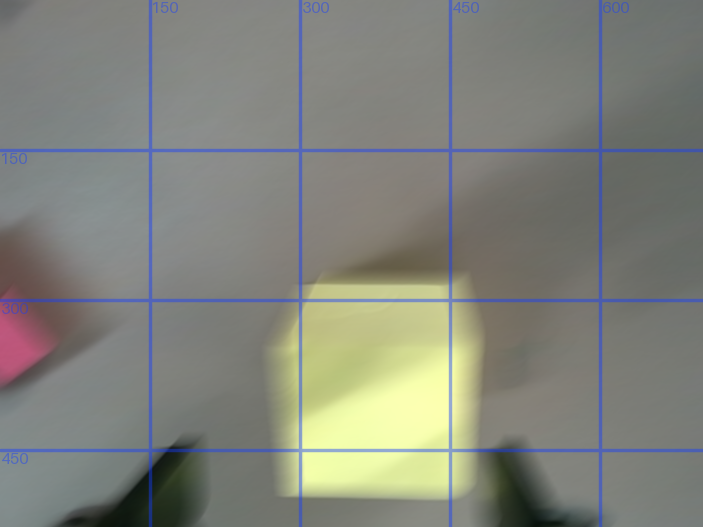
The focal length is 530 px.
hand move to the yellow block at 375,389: 0 in right, 1 in up, 1 in forward
